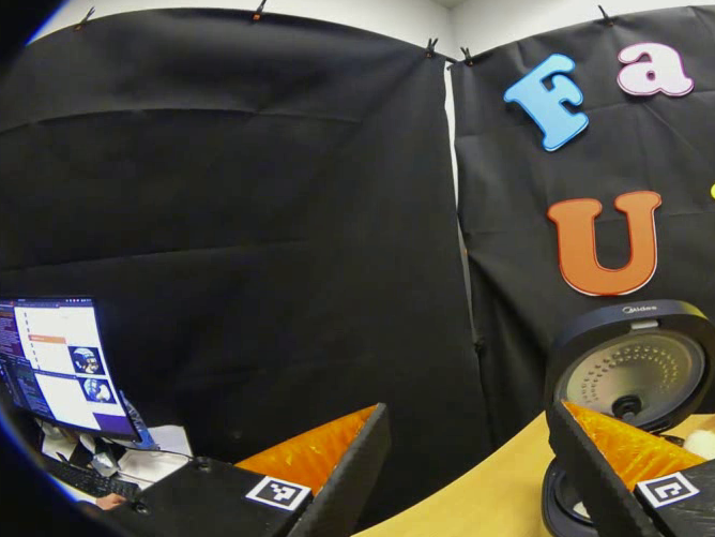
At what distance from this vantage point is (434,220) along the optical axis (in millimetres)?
993

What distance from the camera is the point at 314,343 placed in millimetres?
811

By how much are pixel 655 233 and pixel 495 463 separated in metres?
0.710

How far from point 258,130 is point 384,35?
0.587 metres

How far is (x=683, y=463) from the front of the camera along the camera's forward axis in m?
0.054

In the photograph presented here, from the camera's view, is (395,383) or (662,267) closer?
(662,267)

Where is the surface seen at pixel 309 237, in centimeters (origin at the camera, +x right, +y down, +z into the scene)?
(-11.7, -8.2, 81.8)

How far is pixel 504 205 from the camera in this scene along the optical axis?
0.938 m

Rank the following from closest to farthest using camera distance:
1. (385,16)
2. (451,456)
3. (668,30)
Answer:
(668,30), (451,456), (385,16)

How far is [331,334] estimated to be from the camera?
83.3 centimetres

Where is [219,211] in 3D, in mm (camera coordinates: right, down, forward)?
(-316, -133, 713)

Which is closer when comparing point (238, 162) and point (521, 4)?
point (238, 162)

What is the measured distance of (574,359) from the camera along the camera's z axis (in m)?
0.296

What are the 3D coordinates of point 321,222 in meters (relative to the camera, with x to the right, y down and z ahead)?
(-0.091, -0.124, 0.833)

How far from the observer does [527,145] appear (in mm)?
872

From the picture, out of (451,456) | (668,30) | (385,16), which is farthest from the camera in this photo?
(385,16)

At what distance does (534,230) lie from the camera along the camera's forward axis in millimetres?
868

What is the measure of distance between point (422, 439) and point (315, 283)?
617mm

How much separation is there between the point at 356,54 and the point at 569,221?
0.851m

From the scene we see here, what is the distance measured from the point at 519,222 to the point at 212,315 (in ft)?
2.832

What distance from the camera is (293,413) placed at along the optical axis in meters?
0.770

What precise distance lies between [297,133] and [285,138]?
0.120 feet

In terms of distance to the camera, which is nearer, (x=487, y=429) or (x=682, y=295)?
(x=682, y=295)
